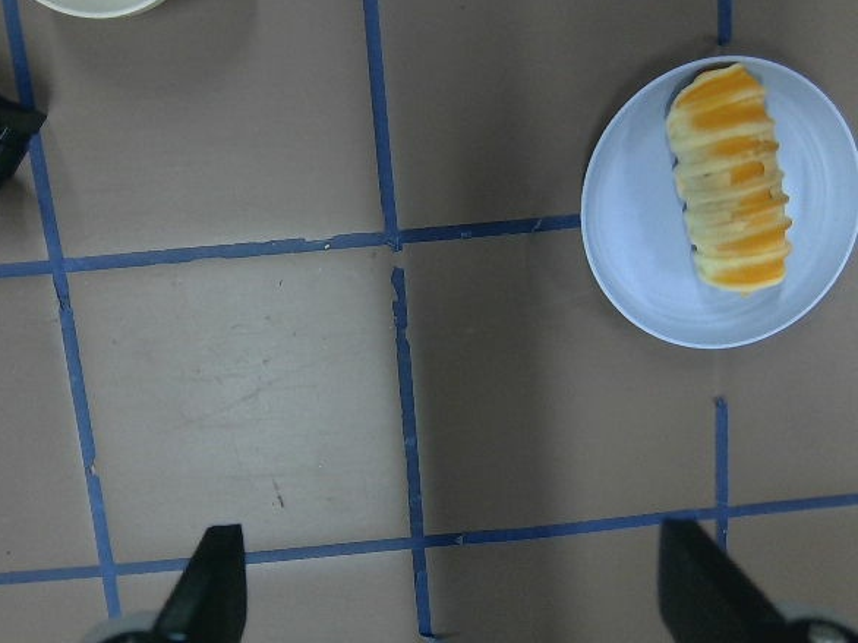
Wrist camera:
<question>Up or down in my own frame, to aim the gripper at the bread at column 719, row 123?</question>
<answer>up</answer>
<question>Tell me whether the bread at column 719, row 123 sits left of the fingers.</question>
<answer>no</answer>
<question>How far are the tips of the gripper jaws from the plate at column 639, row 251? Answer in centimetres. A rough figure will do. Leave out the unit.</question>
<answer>38</answer>
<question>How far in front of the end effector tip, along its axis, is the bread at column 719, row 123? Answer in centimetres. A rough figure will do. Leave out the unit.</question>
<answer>30</answer>
